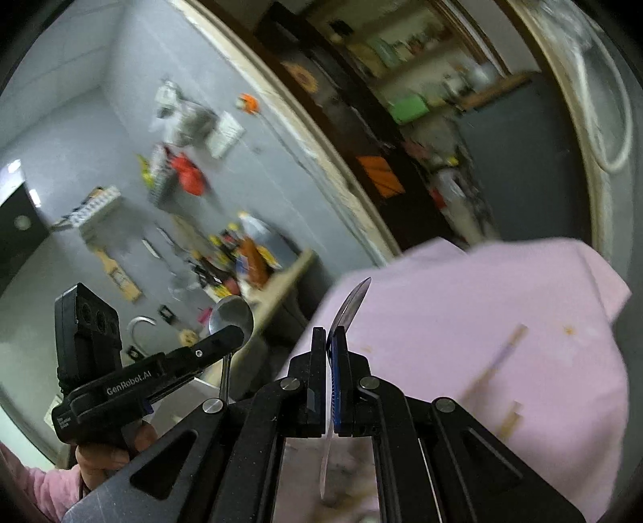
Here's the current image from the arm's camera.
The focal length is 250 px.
Operator: Estimate how far from the lens point 343,248 is. Reply in plain English.
Robot: The camera's distance to point 343,248 comes out to 77.7 cm.
Operator: Are the camera and point 408,299 less than 50 cm apart?
Robot: Yes.
Operator: What's the camera's distance to point 345,113? Reply in plain English.
Robot: Relative to the camera, point 345,113 sits at a depth of 119.3 cm.
Operator: Tell me the distance from the viewpoint to point 472,100. Reply in plain English.
Robot: The photo places point 472,100 at a depth of 62.2 cm.
Operator: What's the range from the camera to point 405,277? Reply in plain English.
Robot: Point 405,277 appears at a camera distance of 37.2 cm.
Operator: distance from camera to point 484,278? Reply in plain English.
Robot: The z-distance from the camera to point 484,278 is 26.6 cm.
